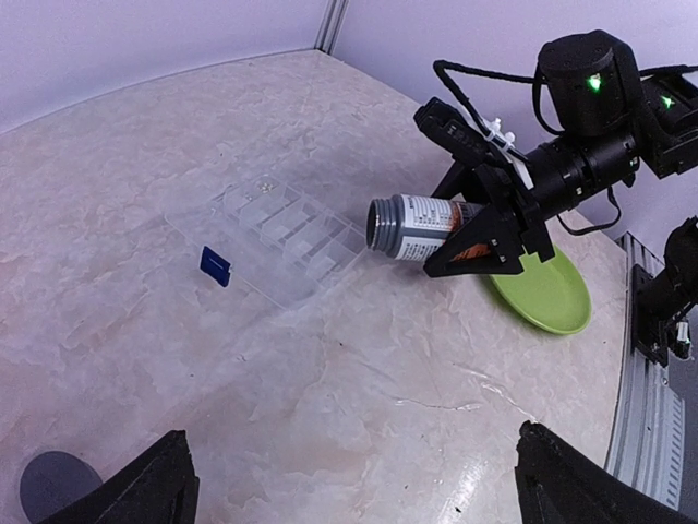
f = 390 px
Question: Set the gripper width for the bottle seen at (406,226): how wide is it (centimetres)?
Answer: 6.9 centimetres

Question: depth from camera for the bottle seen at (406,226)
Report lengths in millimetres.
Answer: 287 millimetres

